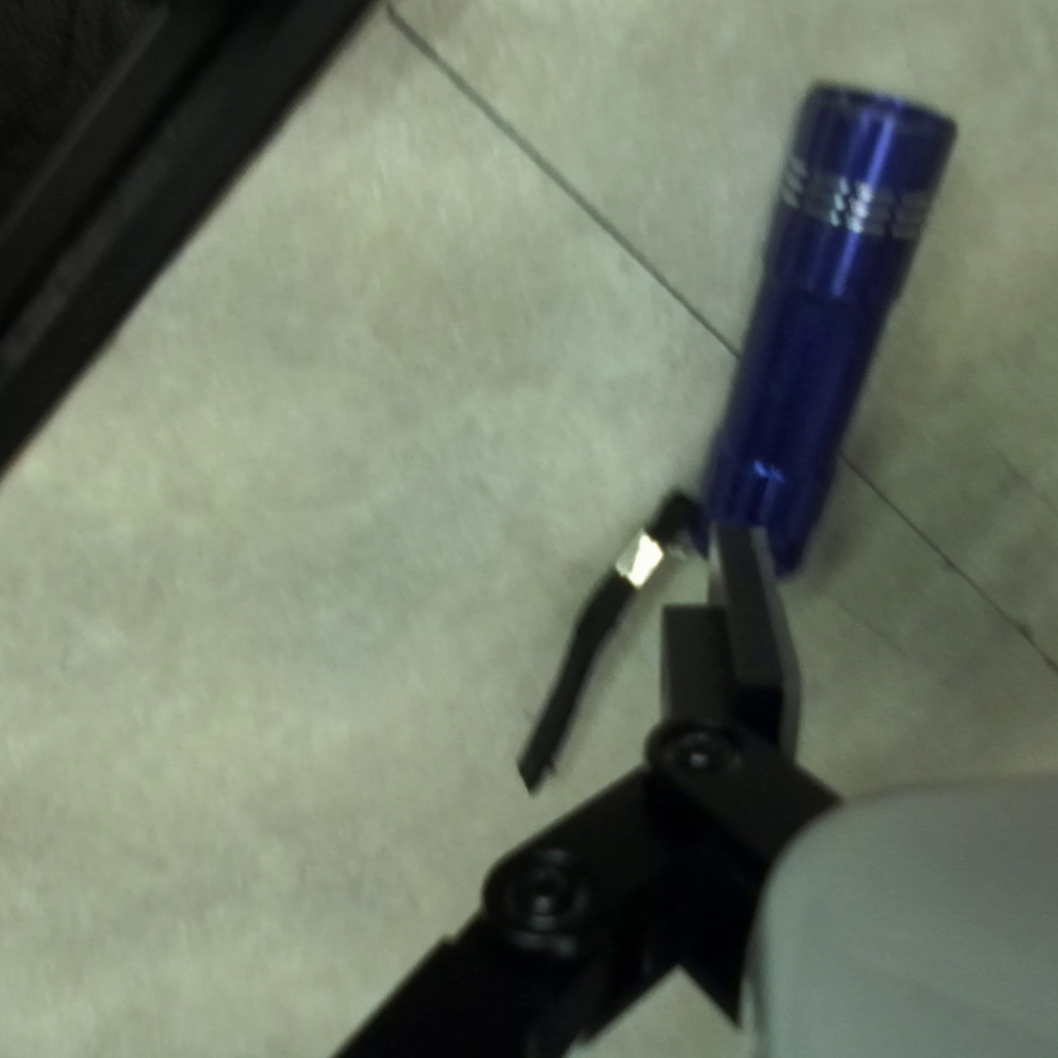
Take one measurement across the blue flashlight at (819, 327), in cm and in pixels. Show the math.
Real size ≈ 2.3 cm
Endpoints: (753, 305), (875, 347)
Apparent size = √((875 − 753)² + (347 − 305)²) = 129 px
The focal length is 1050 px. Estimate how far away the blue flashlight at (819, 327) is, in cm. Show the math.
Depth = focal length × real size ÷ apparent size = 1050 × 2.3 ÷ 129 = 18.7 cm
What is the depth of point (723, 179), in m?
0.183
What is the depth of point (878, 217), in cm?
16.9
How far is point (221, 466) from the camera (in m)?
0.186
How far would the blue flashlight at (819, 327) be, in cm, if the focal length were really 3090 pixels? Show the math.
Depth = focal length × real size ÷ apparent size = 3090 × 2.3 ÷ 129 = 55.1 cm
